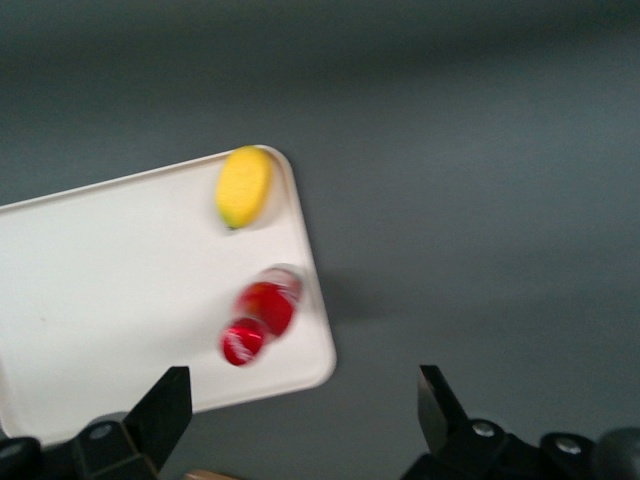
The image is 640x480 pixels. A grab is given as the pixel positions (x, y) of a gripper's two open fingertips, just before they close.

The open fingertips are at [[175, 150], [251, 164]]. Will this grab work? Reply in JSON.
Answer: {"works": false, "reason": "finger_hits_object"}

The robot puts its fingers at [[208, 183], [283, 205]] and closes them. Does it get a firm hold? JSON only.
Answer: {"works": true}

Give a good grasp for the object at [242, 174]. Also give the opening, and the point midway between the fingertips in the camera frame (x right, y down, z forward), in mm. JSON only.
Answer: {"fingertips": [[215, 181], [280, 197]], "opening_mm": 69, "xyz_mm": [-79, -53, 396]}

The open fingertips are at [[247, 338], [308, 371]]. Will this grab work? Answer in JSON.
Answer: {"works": false, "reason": "finger_hits_object"}

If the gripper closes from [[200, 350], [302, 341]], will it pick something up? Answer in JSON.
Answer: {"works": true}

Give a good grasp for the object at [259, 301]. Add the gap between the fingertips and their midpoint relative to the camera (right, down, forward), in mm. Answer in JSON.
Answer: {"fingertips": [[224, 303], [288, 335]], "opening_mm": 53, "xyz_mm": [-51, 59, 288]}

